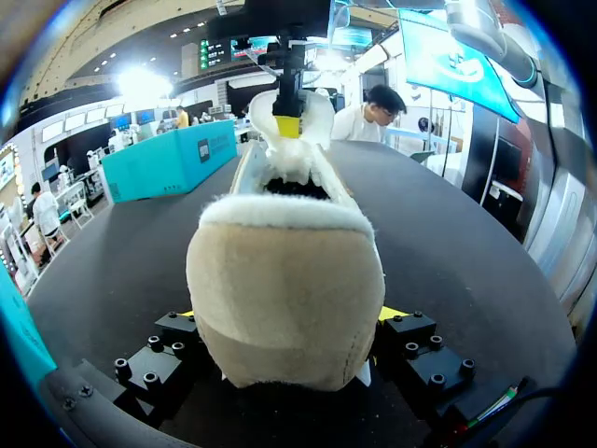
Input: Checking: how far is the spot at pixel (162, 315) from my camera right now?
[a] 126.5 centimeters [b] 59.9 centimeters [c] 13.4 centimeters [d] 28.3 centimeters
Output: [c]
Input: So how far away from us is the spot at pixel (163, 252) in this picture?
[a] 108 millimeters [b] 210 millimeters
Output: [b]
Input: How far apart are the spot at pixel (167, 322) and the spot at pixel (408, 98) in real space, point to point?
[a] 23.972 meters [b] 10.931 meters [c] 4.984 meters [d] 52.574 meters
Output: [c]
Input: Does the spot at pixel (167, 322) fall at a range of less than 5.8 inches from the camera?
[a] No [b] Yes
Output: [b]
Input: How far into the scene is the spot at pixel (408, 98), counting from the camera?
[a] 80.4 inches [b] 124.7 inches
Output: [b]
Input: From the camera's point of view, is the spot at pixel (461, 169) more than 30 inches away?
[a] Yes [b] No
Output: [a]
